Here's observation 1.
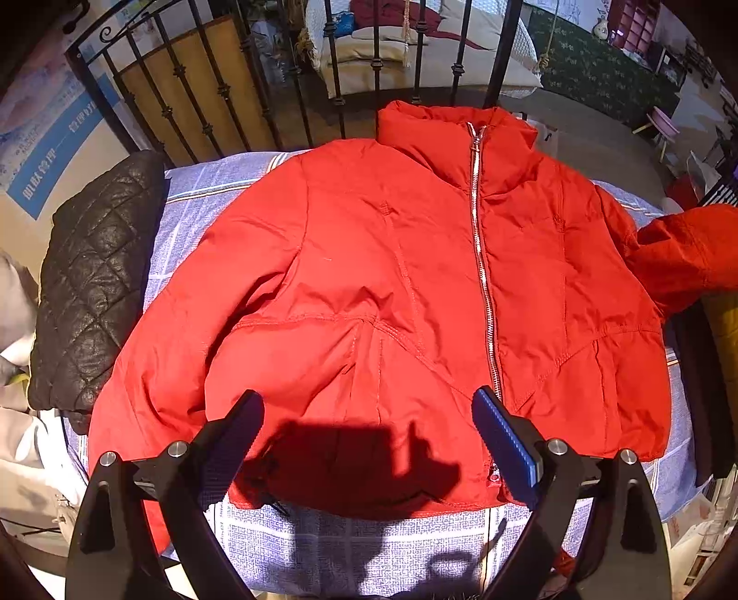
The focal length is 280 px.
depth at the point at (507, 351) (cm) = 26.9
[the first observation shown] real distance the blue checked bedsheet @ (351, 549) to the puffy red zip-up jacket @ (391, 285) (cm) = 27.3
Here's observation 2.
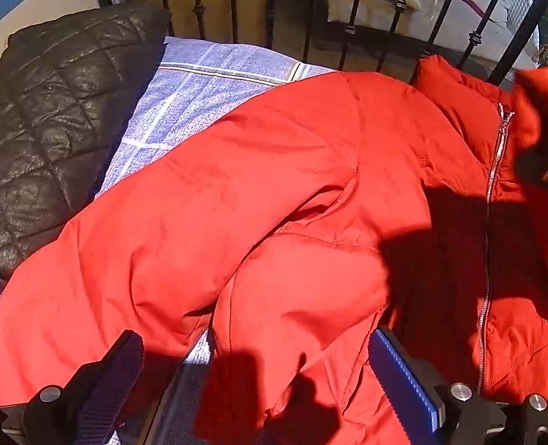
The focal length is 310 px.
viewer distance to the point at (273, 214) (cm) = 21.6
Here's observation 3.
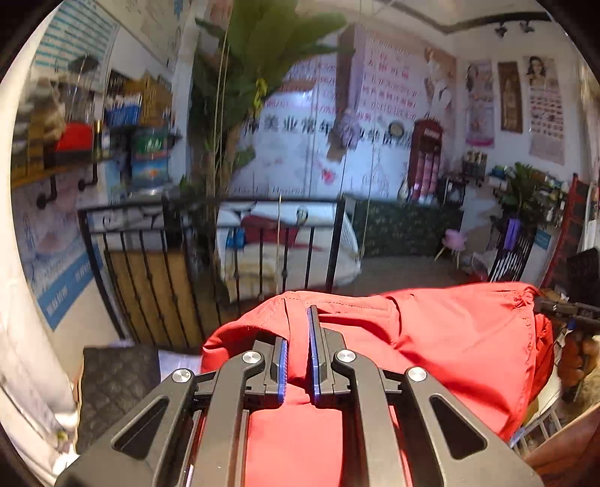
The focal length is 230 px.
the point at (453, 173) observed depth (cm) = 250.6
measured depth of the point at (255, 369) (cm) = 7.5
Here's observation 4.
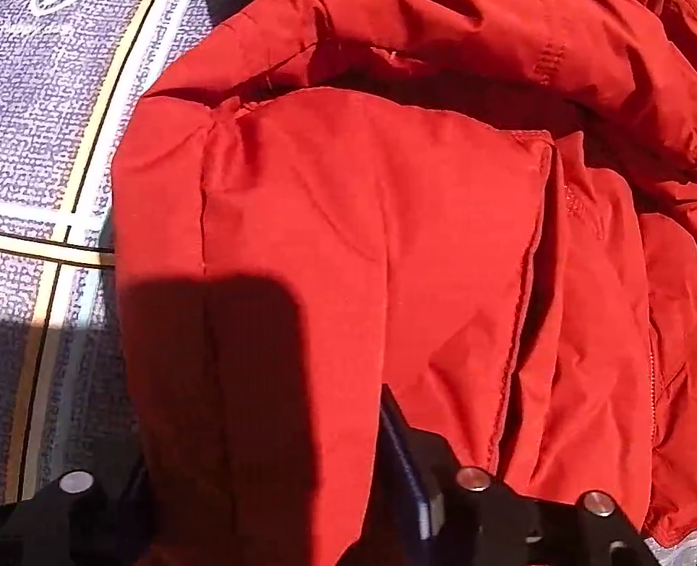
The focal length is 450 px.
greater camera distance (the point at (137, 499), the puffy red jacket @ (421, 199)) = puffy red jacket @ (421, 199)
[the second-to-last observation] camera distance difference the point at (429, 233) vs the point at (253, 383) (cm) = 269.7
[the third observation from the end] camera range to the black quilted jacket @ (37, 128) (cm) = 25.8
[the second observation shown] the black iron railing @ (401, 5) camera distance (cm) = 58.5
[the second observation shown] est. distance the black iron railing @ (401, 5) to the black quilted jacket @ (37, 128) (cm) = 81.1
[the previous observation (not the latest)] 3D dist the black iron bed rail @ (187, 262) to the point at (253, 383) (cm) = 105.0
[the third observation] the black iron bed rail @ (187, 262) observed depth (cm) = 98.8
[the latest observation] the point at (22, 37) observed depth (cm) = 13.2
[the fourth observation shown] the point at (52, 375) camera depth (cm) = 11.8
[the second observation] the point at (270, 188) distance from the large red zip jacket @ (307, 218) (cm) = 3.7
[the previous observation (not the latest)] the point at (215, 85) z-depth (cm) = 175.9
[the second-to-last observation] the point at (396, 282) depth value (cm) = 217.7
